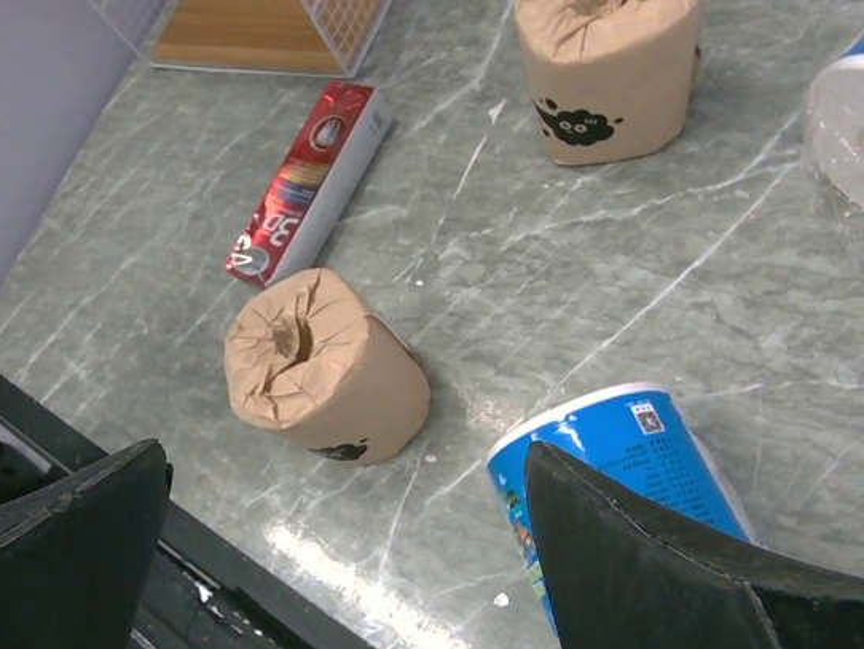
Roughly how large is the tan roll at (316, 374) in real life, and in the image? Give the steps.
True size ≈ 14.8 cm
Endpoints: (247, 304), (395, 453)
Size in the image = √((395 - 247)² + (453 - 304)²) = 210 px
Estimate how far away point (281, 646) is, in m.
0.46
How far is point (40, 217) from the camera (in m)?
0.76
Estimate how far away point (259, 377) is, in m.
0.39
